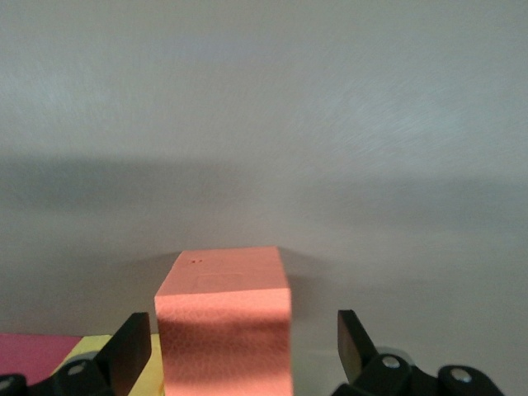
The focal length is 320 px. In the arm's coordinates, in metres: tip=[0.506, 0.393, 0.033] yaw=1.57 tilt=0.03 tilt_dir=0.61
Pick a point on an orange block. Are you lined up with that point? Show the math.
Orange block: pixel (224, 322)
Going straight down, the gripper lands at: (244, 315)
Gap right in the picture ≈ -0.008 m
Gap up in the picture ≈ 0.010 m (measured parallel to the ground, though from here the point appears below the landing spot)
Picture right, in the arm's axes = (cos(yaw), sin(yaw)) = (cos(1.57), sin(1.57)) = (0.001, 1.000)
Picture up, in the arm's axes = (-sin(yaw), cos(yaw)) = (-1.000, 0.001)
Move = gap right * picture right + gap up * picture up = -0.008 * (0.001, 1.000) + 0.010 * (-1.000, 0.001) = (-0.010, -0.008) m
Target = tip + move = (0.506, 0.393) + (-0.010, -0.008) = (0.496, 0.385) m
Distance to move = sqrt((-0.010)^2 + (-0.008)^2) = 0.013 m
Lined up (within 0.02 m)? 0.013 < 0.02, so yes
